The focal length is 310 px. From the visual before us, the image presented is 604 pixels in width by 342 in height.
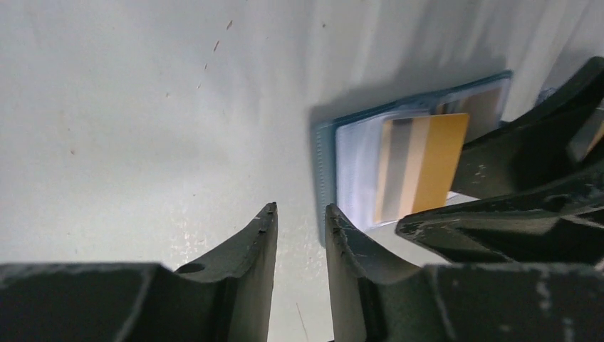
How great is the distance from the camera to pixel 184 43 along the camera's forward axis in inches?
5.28

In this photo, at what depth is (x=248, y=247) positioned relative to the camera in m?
0.091

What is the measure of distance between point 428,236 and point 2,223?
214 millimetres

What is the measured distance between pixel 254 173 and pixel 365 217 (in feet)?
0.302

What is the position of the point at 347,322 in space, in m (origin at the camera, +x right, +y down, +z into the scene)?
(0.010, 0.035, 0.071)

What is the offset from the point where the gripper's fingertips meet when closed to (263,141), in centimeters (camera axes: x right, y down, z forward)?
(-2.1, -3.6, 2.4)

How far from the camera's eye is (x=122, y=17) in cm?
12.1

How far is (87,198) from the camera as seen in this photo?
0.488 feet

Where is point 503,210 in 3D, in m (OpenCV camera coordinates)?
(0.098, 0.019, 0.148)

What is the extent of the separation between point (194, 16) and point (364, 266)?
12.3 cm

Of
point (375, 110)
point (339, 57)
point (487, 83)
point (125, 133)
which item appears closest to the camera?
point (125, 133)

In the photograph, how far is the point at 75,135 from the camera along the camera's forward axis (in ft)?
0.440

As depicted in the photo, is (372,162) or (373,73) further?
(372,162)

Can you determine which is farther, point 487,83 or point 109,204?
point 487,83

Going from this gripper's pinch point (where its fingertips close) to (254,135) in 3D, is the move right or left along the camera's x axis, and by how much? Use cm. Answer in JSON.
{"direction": "left", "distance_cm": 2.6}

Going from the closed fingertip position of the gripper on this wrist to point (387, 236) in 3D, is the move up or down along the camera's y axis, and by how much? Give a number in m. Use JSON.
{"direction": "down", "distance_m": 0.036}

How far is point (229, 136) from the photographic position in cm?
16.3

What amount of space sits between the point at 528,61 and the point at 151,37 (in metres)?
0.257

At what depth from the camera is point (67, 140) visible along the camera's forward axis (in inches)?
5.26

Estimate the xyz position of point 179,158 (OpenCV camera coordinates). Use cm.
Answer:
(-6.5, -0.7, 15.8)

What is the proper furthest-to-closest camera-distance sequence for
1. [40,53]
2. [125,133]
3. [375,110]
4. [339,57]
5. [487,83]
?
[487,83], [375,110], [339,57], [125,133], [40,53]

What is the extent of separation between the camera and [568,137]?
0.582ft

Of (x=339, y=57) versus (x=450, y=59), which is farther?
(x=450, y=59)

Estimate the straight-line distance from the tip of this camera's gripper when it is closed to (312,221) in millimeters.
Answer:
72

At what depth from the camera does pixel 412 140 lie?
19.9 cm

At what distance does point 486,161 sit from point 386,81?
0.289 ft

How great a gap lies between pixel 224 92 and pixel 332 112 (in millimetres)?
65
